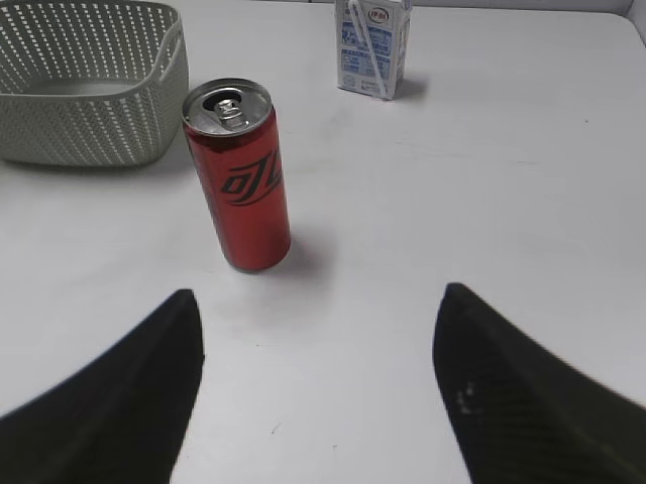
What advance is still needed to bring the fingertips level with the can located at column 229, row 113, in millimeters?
189 mm
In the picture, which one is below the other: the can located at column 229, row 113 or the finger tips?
The finger tips
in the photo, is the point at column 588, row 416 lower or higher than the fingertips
Lower
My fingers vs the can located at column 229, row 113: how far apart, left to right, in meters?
Left 0.049 m
